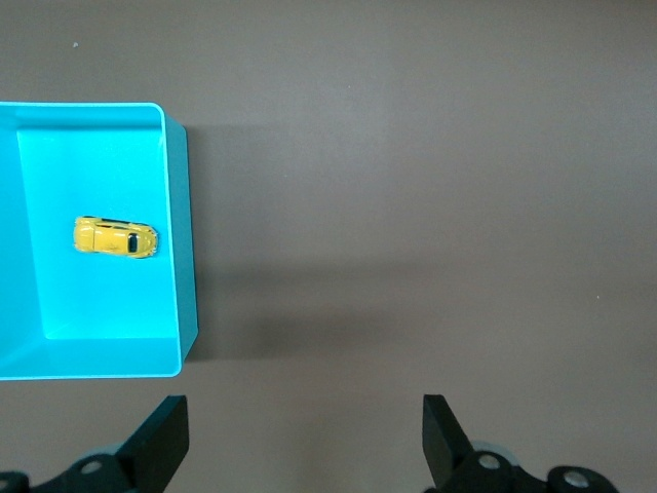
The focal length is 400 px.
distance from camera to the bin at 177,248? 19.0 in.
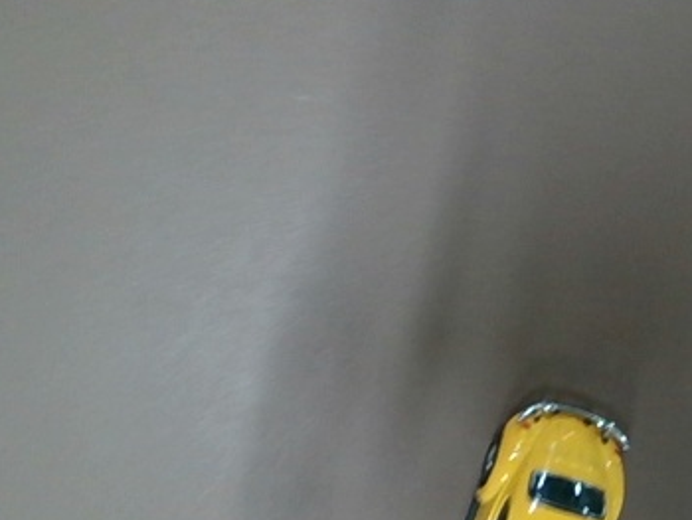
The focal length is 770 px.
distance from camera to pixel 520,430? 9.4 in.
